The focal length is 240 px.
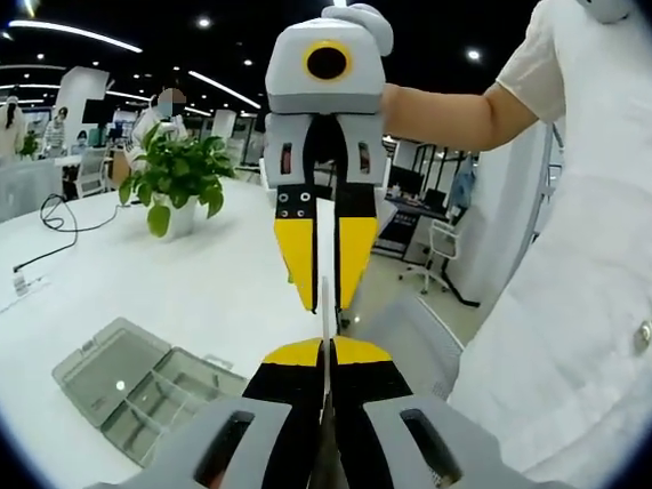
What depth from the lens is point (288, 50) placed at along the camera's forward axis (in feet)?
0.335

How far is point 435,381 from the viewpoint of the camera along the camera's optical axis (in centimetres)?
19.1

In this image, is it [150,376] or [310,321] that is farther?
[310,321]

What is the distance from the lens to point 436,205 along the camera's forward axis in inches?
125.48

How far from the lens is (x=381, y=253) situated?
307.9cm

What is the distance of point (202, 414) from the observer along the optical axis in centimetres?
4.7

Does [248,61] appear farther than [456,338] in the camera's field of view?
Yes

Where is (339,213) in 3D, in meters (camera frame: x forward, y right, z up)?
(0.126, 0.007, 0.017)

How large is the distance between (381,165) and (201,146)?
61.1 centimetres

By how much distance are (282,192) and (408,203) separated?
3012mm

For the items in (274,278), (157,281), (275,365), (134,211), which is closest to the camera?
(275,365)

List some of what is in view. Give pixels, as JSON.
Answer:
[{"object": "clear divider", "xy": [323, 323]}]

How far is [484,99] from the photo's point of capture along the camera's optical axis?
0.817ft

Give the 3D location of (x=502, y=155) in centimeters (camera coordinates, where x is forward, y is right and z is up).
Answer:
(182.1, 179.1, 86.4)

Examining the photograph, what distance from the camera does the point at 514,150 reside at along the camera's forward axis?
1661 mm

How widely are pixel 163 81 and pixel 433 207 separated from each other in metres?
6.004

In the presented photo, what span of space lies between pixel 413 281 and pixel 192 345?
254.7cm

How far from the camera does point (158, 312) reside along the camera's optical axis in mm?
334
